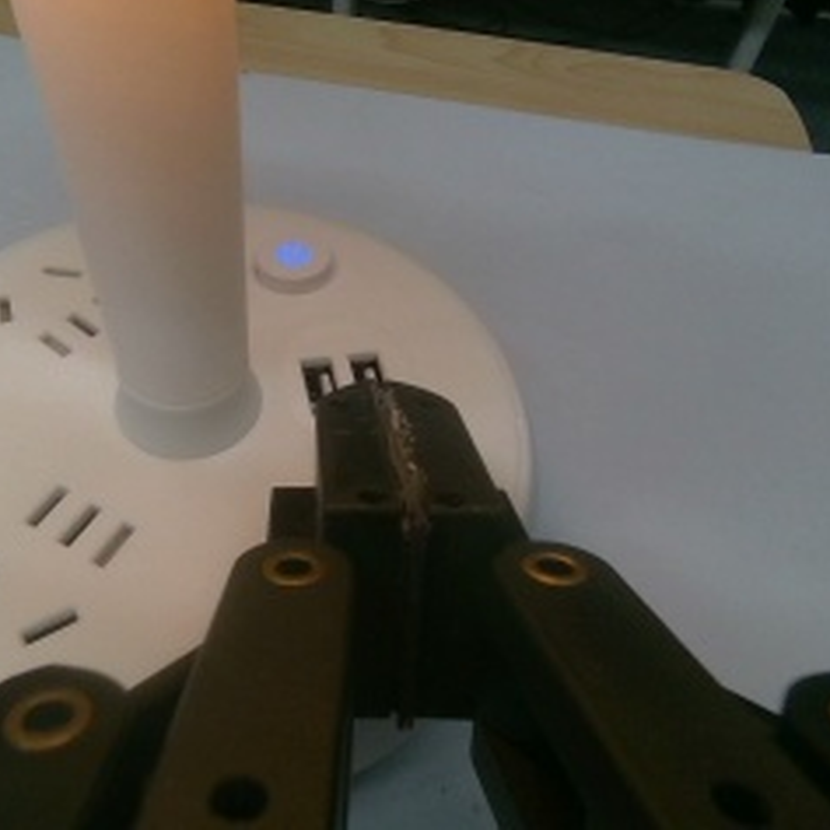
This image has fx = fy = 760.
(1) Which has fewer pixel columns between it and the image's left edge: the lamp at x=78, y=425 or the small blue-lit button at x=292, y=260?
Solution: the lamp
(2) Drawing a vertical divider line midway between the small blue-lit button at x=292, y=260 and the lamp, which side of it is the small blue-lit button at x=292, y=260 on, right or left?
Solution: right
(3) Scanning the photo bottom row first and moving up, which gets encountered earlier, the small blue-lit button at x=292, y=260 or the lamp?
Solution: the lamp
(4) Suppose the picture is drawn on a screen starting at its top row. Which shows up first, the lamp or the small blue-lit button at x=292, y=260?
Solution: the small blue-lit button
